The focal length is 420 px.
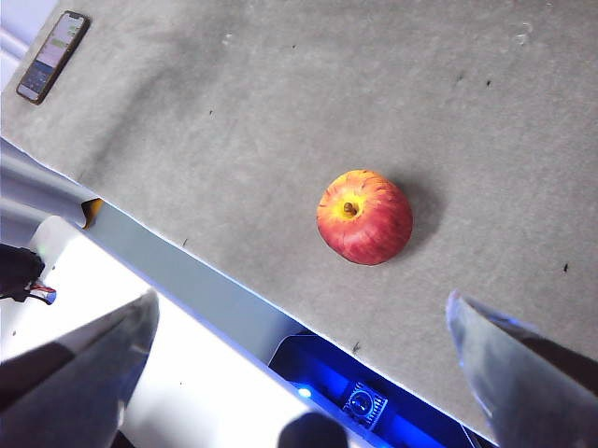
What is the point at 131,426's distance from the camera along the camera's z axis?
404 millimetres

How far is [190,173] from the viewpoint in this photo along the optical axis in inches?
18.89

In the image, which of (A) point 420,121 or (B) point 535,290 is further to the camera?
(A) point 420,121

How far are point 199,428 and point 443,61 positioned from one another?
0.395 meters

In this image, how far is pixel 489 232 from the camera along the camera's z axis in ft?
1.058

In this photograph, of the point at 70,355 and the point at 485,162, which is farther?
the point at 485,162

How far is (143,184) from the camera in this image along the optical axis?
0.508 meters

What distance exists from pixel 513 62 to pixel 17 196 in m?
1.580

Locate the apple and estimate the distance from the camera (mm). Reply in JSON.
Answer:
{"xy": [364, 217], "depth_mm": 300}

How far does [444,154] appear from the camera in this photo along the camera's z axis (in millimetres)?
357

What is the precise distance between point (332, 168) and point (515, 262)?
17.7 cm

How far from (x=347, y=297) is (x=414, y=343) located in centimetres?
6.6

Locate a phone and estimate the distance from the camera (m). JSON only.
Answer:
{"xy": [54, 56], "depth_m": 0.675}

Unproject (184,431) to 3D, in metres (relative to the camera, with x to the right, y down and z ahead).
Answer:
(-0.109, 0.187, 0.377)

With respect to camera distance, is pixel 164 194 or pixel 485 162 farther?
pixel 164 194

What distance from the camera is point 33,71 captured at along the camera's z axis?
2.262 feet

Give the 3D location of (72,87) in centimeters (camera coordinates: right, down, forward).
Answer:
(-35.6, -20.7, 64.4)

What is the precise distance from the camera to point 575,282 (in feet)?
0.946

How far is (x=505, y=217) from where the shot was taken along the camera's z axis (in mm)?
321
